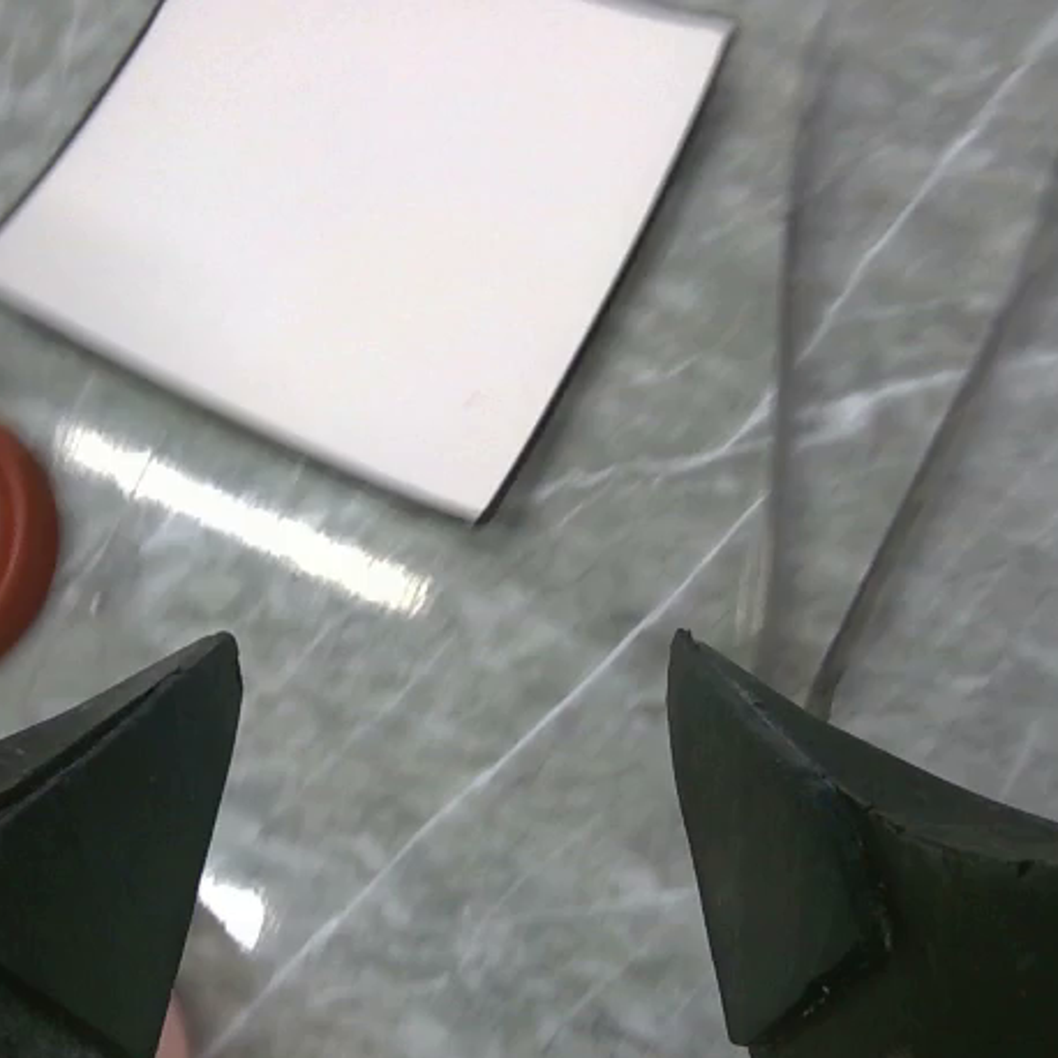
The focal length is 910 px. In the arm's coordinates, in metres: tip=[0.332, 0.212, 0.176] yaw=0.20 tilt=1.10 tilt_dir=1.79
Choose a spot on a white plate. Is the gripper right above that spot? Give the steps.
White plate: at (352, 220)
Going straight down, the gripper lands at: (493, 711)
Gap right in the picture ≈ -0.051 m
Gap up in the picture ≈ 0.179 m
Picture right, in the arm's axes = (cos(yaw), sin(yaw)) = (cos(0.20), sin(0.20)) = (0.980, 0.199)
Picture up, in the arm's axes = (-sin(yaw), cos(yaw)) = (-0.199, 0.980)
Move = gap right · picture right + gap up · picture up = -0.051 · (0.980, 0.199) + 0.179 · (-0.199, 0.980) = (-0.086, 0.165) m
Goal = tip + move = (0.332, 0.212) + (-0.086, 0.165) = (0.246, 0.377) m
Length of the move = √((-0.086)² + 0.165²) = 0.186 m
Lined up (within 0.02 m)? 0.186 ≥ 0.02, so no
